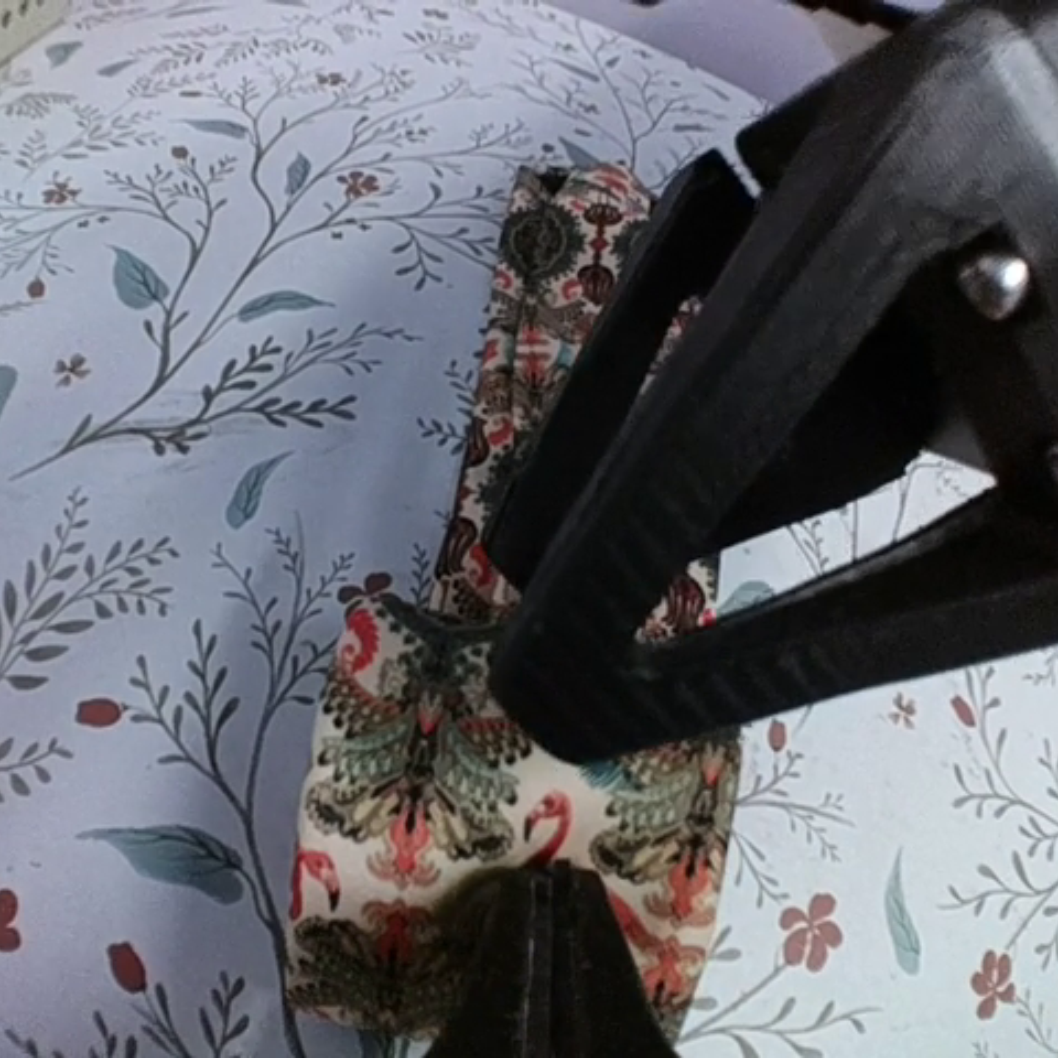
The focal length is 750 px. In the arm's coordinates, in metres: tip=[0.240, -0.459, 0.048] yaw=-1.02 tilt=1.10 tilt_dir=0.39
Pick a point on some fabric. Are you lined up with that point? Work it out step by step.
Fabric: at (428, 792)
Where the gripper would land if it went straight down: (483, 924)
Gap right in the image ≈ -0.019 m
Gap up in the image ≈ 0.011 m
Image right, in the arm's axes = (cos(yaw), sin(yaw)) = (cos(-1.02), sin(-1.02)) = (0.523, -0.852)
Image up, in the arm's axes = (-sin(yaw), cos(yaw)) = (0.852, 0.523)
Move = gap right · image right + gap up · image up = -0.019 · (0.523, -0.852) + 0.011 · (0.852, 0.523) = (-0.001, 0.022) m
Goal = tip + move = (0.240, -0.459) + (-0.001, 0.022) = (0.239, -0.437) m
Distance to move = √((-0.001)² + 0.022²) = 0.022 m
Lined up (within 0.02 m)? 0.022 ≥ 0.02, so no
